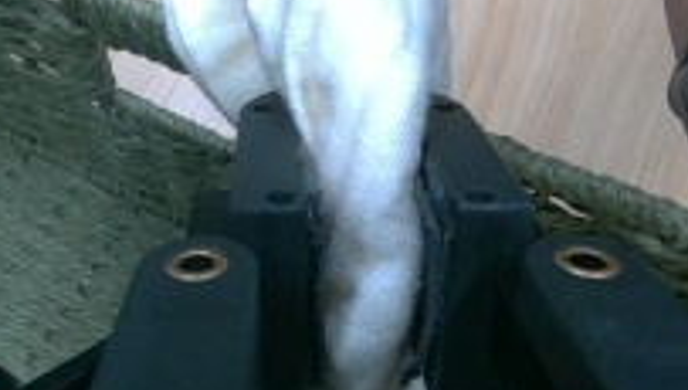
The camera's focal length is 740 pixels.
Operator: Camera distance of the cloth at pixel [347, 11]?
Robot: Approximately 9.4 cm.
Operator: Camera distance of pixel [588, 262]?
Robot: Approximately 7.8 cm.
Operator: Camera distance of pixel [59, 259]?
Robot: Approximately 25.6 cm.
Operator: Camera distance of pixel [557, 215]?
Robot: Approximately 14.4 cm.
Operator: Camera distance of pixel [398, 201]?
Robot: Approximately 9.2 cm.
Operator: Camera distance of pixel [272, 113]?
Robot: Approximately 10.1 cm.
